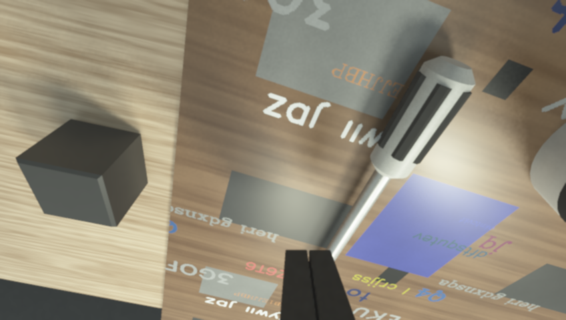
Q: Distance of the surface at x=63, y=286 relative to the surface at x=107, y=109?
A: 182 mm
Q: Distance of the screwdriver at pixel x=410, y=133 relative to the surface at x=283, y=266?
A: 111 mm
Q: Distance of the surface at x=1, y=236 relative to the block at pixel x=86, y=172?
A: 144 mm
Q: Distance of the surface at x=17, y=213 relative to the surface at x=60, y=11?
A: 130 mm
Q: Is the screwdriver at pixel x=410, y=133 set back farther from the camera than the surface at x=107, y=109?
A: No
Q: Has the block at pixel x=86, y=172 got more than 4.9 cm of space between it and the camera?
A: Yes
